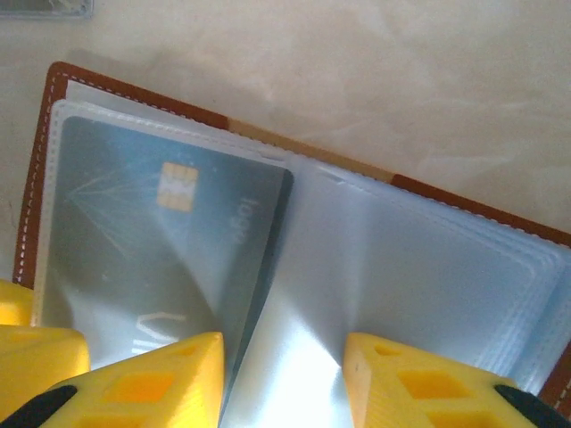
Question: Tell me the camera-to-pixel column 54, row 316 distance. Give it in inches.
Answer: 4.1

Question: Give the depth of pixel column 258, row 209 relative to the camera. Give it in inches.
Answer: 3.4

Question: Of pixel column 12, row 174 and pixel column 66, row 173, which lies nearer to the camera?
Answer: pixel column 66, row 173

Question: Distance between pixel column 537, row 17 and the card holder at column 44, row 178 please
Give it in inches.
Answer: 5.4

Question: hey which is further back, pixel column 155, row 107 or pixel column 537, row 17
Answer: pixel column 155, row 107

